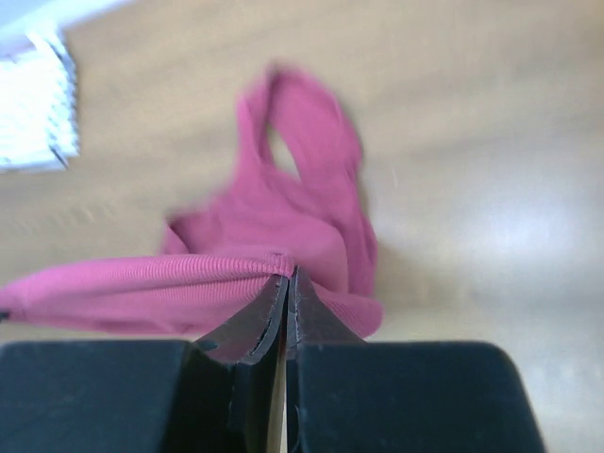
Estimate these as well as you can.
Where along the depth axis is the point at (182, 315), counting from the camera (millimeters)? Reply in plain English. It's about 172 millimeters away.
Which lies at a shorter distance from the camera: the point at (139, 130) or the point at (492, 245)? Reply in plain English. Going with the point at (492, 245).
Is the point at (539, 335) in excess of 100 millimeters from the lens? Yes.
